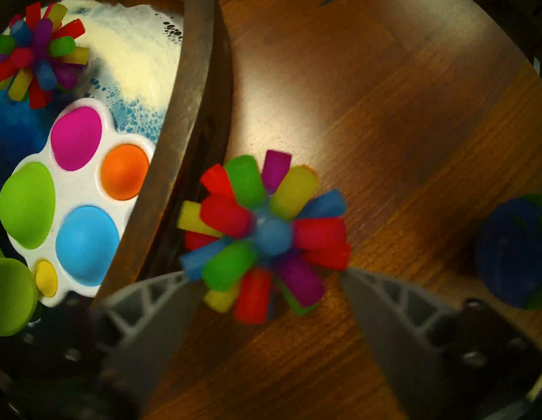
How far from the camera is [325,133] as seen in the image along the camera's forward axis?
0.469 ft

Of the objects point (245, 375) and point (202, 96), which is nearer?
point (202, 96)

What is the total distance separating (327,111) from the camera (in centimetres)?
14.4

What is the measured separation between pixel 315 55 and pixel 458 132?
0.110 m

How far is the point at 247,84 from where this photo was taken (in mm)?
148

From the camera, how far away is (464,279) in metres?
0.133

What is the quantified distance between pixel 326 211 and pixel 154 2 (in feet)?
0.650

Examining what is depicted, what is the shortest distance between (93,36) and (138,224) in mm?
171

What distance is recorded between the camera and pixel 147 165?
5.02 inches

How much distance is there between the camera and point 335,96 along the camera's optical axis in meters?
0.144

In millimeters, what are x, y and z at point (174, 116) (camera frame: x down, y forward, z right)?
(-41, 98, -42)

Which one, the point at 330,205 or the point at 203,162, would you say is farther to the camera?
the point at 203,162

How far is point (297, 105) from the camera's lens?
145 millimetres

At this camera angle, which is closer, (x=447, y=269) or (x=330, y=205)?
(x=330, y=205)

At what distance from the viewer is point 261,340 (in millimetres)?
138

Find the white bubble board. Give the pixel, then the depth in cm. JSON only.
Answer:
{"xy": [77, 188], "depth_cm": 12.9}

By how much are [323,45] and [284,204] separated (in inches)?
5.14

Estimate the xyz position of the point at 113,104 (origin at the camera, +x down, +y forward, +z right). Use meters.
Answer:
(-0.069, 0.138, -0.104)
